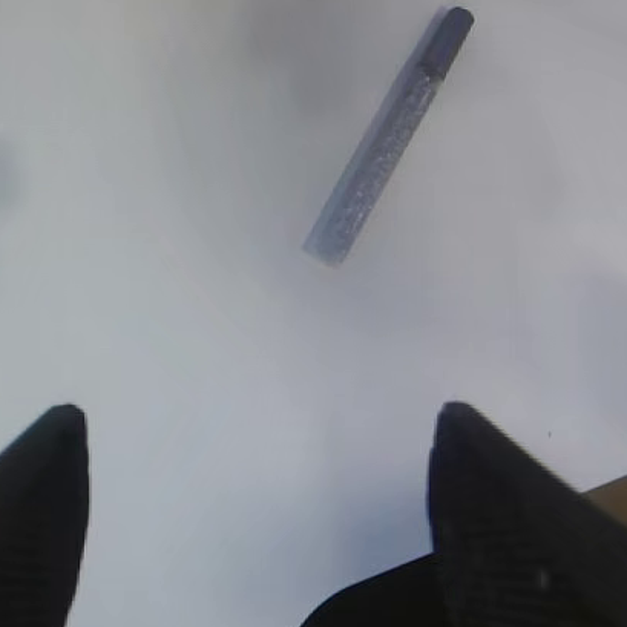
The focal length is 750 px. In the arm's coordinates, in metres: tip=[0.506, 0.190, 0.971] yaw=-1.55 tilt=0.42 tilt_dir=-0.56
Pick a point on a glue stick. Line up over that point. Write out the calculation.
Glue stick: pixel (388, 134)
Going straight down, the gripper lands at: (139, 321)
Offset right in the picture ≈ 0.110 m
Offset up in the picture ≈ 0.083 m
Picture right, in the arm's axes = (cos(yaw), sin(yaw)) = (cos(-1.55), sin(-1.55)) = (0.021, -1.000)
Picture up, in the arm's axes = (-sin(yaw), cos(yaw)) = (1.000, 0.021)
Move = offset right * picture right + offset up * picture up = 0.110 * (0.021, -1.000) + 0.083 * (1.000, 0.021) = (0.085, -0.108) m
Target = tip + move = (0.506, 0.190) + (0.085, -0.108) = (0.591, 0.082) m
Distance to move = sqrt(0.085^2 + (-0.108)^2) = 0.137 m
Lined up before moving (within 0.02 m)? 0.137 >= 0.02, so no
